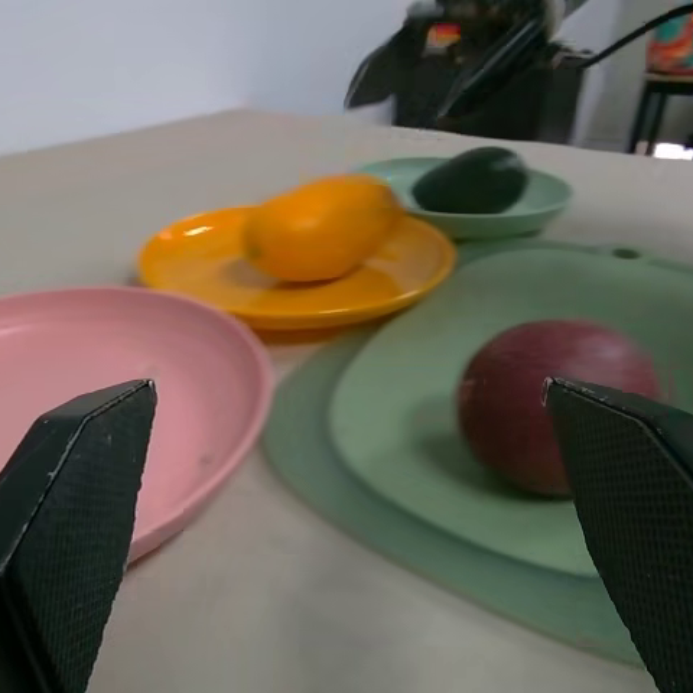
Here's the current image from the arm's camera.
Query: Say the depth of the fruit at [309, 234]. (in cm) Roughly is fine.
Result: About 32 cm.
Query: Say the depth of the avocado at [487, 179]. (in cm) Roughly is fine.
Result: About 44 cm.
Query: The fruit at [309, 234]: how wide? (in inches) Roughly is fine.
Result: About 2 in.
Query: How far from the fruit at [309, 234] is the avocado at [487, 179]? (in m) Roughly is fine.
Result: About 0.19 m.
